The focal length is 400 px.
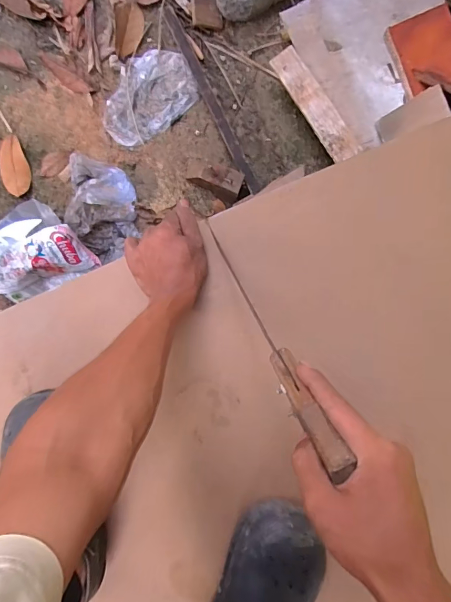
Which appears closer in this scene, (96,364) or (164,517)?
(96,364)

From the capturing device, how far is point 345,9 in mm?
730

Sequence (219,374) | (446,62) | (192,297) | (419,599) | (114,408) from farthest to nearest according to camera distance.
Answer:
(446,62), (219,374), (192,297), (114,408), (419,599)

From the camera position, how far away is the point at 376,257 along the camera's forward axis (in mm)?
632

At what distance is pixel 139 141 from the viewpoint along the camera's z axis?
80.9cm

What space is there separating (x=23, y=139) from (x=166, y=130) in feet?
0.928

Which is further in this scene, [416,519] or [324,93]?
[324,93]

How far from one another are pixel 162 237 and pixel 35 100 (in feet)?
1.798

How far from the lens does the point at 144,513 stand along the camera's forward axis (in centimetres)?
53.6

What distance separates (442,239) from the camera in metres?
0.624

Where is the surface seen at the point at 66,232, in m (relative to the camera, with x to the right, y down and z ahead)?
(-0.270, -0.116, 0.682)

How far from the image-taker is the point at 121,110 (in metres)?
0.797

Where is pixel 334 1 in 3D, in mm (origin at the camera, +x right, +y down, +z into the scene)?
(198, -544, 730)

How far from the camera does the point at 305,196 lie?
562mm

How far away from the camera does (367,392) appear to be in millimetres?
632

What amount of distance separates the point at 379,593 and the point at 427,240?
523mm

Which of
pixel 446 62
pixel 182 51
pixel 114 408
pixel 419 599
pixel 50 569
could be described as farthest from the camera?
pixel 182 51

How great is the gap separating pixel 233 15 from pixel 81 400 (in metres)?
0.774

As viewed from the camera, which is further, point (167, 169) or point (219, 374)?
point (167, 169)

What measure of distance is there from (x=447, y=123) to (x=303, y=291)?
31.5 centimetres

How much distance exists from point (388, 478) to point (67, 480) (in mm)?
197

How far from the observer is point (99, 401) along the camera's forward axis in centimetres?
30.6

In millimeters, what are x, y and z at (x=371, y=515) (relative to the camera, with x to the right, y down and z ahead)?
(89, 130, 244)
